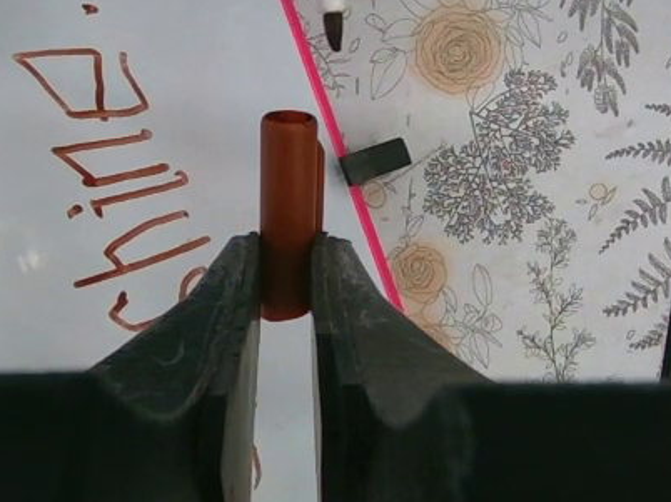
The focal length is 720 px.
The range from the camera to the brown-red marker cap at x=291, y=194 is 13.5 cm.
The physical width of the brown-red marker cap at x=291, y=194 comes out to 1.2 cm.
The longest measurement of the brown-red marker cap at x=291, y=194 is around 4.0 cm.
